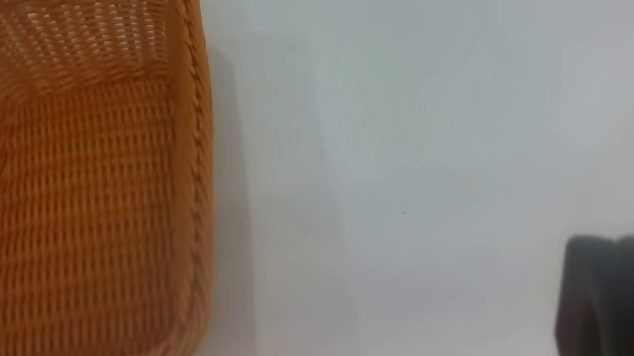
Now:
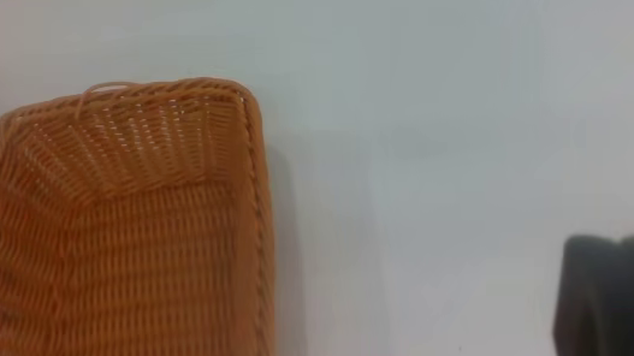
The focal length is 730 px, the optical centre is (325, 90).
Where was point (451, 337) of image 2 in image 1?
[395, 201]
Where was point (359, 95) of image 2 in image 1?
out of view
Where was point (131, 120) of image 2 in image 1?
[64, 7]
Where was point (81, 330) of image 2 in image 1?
[13, 215]
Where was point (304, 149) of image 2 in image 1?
[246, 44]
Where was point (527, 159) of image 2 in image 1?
[468, 42]
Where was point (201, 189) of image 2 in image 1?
[140, 83]
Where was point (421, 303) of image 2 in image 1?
[365, 173]
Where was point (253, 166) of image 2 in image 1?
[189, 37]
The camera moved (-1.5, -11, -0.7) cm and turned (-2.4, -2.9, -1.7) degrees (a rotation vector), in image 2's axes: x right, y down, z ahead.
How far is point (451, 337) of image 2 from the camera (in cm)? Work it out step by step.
Match in image 1: (395, 201)
Lens distortion: small
Without the rotation = (395, 201) rotated by (2.4, 2.9, 1.7) degrees = (429, 173)
Disparity in y = 173 − 337 = -164 px
Pixels from centre = 173 − 90 = 83 px
Depth = (focal length × move down − pixels from centre × move ahead) ÷ disparity = (730 × (-11) − 83 × (-0.7)) ÷ (-164) = (-8030 − (-58.1)) ÷ (-164) = -7971.9 ÷ (-164) = 48.6 cm
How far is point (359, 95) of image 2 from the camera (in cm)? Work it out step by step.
Match in image 1: out of view, so can't triangulate
Depth ≈ 61.5 cm
